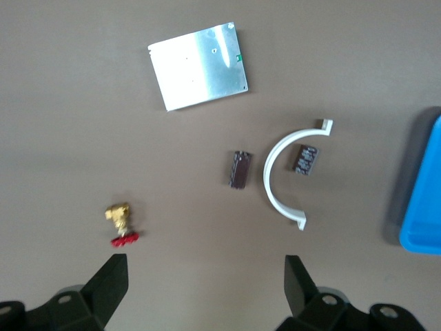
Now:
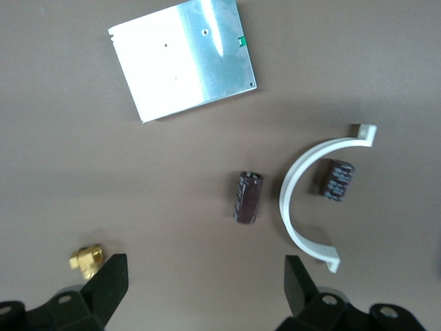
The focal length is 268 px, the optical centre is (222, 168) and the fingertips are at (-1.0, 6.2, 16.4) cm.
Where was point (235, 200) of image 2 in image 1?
[230, 171]
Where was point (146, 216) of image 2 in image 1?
[163, 182]
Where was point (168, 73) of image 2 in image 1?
[187, 77]
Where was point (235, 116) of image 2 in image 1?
[232, 109]
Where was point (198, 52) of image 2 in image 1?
[208, 64]
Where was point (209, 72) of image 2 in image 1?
[215, 77]
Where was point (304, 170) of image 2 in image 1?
[281, 150]
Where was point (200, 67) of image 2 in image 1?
[209, 74]
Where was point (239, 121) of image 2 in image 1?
[235, 113]
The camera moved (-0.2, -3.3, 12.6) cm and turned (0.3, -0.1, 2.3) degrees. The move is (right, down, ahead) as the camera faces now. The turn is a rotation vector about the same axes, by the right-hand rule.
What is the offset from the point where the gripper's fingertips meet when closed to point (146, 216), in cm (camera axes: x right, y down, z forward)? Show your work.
Match in image 1: (163, 182)
Lens distortion: small
Corrected for the turn = (163, 182) rotated by (-0.3, 0.1, -2.3) degrees = (164, 186)
Disparity in y = 186 − 216 = -30 px
Pixels from centre = 186 − 168 = 18 px
Depth = (focal length × move down − pixels from centre × move ahead) / disparity = (268 × (-3.3) − 18 × 12.6) / (-30) = (-884.4 − 226.8) / (-30) = -1111.2 / (-30) = 37.0 cm
Right of the camera = (x − centre x) × depth / focal length = (146 − 222) × 37.0 / 268 = -10.5 cm
Down from the camera = (y − centre y) × depth / focal length = (216 − 168) × 37.0 / 268 = 6.6 cm
From the fingertips = (right, down, depth) − fingertips = (-10.5, 6.6, 37.0) − (-1.0, 6.2, 16.4) = (-9.5, 0.4, 20.6) cm
Between the fingers? no
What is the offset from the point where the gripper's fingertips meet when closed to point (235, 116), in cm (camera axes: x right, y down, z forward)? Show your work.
Match in image 1: (232, 109)
Lens distortion: small
Corrected for the turn = (232, 109) rotated by (-0.3, 0.1, -2.3) degrees = (230, 110)
Disparity in y = 110 − 116 = -6 px, too small to triangulate
Estimated depth ≈ 32.7 cm
Right of the camera = (x − centre x) × depth / focal length = (235 − 222) × 32.7 / 268 = 1.6 cm
Down from the camera = (y − centre y) × depth / focal length = (116 − 168) × 32.7 / 268 = -6.3 cm
From the fingertips = (right, down, depth) − fingertips = (1.6, -6.3, 32.7) − (-1.0, 6.2, 16.4) = (2.6, -12.5, 16.3) cm
Between the fingers? no
